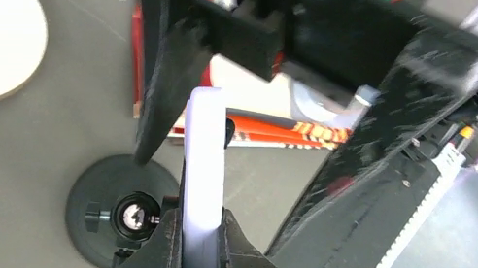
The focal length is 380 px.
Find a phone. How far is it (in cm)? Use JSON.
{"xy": [204, 179], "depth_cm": 12.2}
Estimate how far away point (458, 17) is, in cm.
54.8
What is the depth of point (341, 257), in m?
0.435
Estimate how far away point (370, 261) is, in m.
0.446
